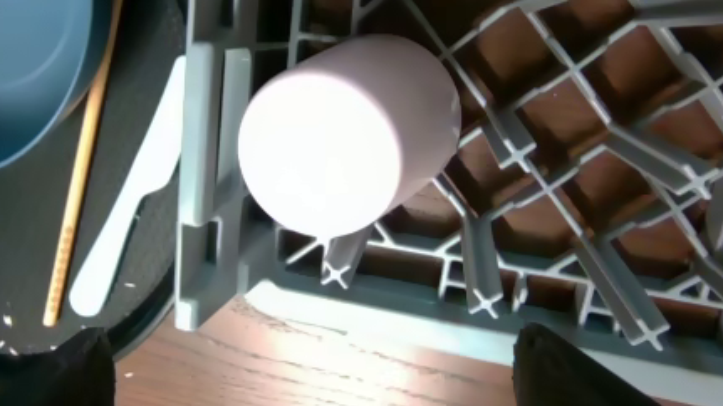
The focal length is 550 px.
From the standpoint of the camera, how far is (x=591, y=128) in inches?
10.15

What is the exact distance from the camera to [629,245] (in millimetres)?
273

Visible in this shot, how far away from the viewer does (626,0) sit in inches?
9.34

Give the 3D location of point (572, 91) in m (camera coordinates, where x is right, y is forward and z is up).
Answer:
(0.096, 0.253, 0.051)

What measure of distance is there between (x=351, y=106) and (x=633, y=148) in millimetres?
120

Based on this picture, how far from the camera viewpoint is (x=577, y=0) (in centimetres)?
24.0

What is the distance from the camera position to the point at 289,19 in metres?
0.249

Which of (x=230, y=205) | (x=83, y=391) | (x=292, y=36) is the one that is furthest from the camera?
(x=292, y=36)

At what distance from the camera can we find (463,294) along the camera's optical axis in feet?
0.929

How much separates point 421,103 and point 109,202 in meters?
0.203

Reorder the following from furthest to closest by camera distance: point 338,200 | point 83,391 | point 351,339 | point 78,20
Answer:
1. point 351,339
2. point 78,20
3. point 338,200
4. point 83,391

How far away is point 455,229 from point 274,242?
3.64 inches

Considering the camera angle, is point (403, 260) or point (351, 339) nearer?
point (403, 260)

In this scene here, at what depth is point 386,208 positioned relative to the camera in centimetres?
17.4

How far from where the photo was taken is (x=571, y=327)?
27.2 centimetres

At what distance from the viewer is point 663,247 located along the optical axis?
0.270m

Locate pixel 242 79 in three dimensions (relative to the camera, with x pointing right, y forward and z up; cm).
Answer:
(-4.7, 20.8, 4.8)

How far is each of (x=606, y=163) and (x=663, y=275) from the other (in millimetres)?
64

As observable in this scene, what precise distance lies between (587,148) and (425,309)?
10.8 cm

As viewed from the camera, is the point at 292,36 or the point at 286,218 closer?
the point at 286,218

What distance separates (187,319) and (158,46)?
0.148m

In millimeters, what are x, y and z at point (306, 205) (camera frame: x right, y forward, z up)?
(-18, 178, -1)
